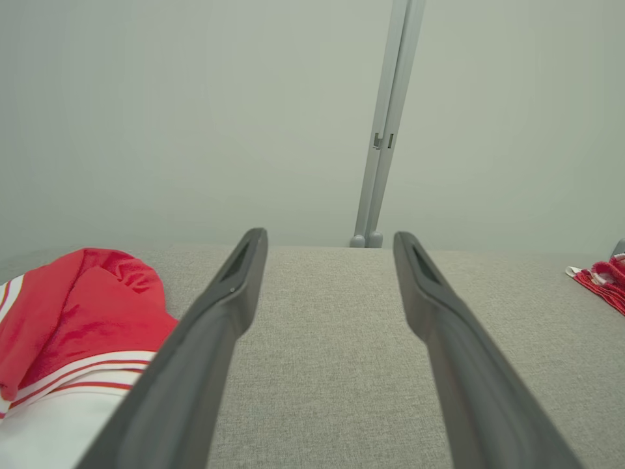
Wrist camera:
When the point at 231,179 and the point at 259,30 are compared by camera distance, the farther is the point at 231,179.
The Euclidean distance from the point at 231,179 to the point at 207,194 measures 6.0 cm.
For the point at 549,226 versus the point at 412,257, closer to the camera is the point at 412,257.
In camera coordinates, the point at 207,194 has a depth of 67.2 cm.
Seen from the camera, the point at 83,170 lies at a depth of 60.4 cm.
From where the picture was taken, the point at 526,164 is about 79.9 cm away.
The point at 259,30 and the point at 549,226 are 93.3 cm apart.
